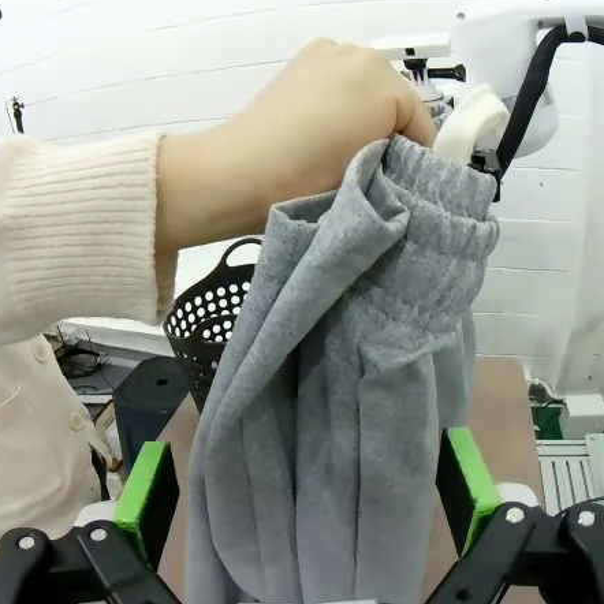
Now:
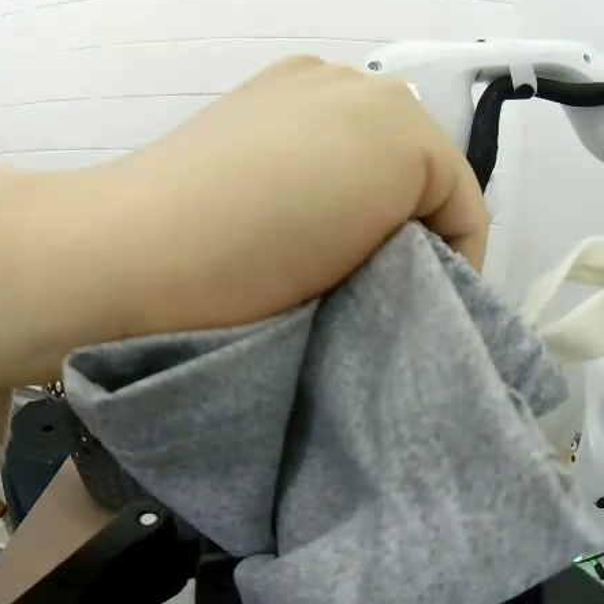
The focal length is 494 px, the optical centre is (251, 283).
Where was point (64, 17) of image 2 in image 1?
[142, 1]
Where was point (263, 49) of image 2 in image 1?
[336, 15]
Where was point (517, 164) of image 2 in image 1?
[590, 110]
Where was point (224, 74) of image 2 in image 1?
[303, 41]
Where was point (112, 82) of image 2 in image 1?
[196, 58]
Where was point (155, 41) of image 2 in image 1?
[232, 16]
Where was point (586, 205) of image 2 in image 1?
out of view
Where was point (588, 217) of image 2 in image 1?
out of view
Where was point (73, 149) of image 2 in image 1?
[165, 124]
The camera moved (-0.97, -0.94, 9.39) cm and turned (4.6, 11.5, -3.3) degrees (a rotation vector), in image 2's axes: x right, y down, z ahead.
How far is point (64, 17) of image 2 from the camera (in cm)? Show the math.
Same point in image 1: (142, 1)
Lens distortion: too large to triangulate
Depth ≈ 154.4 cm
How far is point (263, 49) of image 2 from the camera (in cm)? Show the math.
Same point in image 1: (336, 15)
Lens distortion: too large to triangulate
Depth ≈ 151.1 cm
